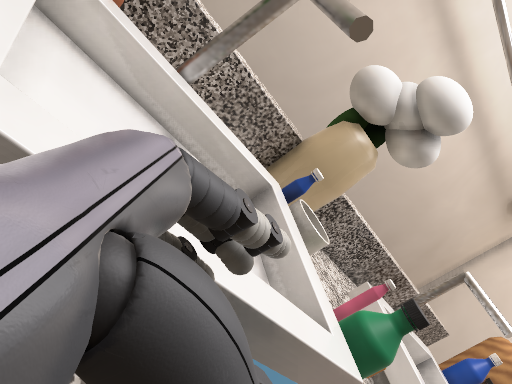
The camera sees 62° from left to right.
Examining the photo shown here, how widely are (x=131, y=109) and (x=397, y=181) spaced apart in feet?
4.035

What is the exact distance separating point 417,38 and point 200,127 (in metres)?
0.889

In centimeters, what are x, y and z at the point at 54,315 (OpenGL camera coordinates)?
(-2.7, -1.7, -5.7)

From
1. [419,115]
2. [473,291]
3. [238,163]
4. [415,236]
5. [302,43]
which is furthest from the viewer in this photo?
[415,236]

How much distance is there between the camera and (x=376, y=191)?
59.73 inches

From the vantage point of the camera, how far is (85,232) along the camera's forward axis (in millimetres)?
69

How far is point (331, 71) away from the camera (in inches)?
46.05

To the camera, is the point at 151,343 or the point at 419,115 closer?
the point at 151,343

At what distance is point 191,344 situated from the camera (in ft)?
0.253

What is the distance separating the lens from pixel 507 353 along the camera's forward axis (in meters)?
1.281

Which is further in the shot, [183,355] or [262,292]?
[262,292]

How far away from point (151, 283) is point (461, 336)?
2.020 meters

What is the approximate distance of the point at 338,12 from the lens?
0.395m

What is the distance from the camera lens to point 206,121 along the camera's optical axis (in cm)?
51.5

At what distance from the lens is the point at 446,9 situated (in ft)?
3.705

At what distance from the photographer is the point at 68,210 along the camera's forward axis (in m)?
0.069

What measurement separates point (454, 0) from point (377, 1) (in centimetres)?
22.0

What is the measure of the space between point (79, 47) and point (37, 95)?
0.457 ft

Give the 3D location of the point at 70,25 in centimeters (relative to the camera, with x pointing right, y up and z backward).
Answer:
(-18.0, 16.1, -41.4)

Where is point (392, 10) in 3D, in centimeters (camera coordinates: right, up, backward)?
(35.0, 46.6, -109.7)

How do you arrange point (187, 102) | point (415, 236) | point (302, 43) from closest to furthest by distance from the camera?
point (187, 102) < point (302, 43) < point (415, 236)

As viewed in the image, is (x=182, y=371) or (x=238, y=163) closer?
(x=182, y=371)

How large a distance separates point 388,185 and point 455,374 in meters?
0.638
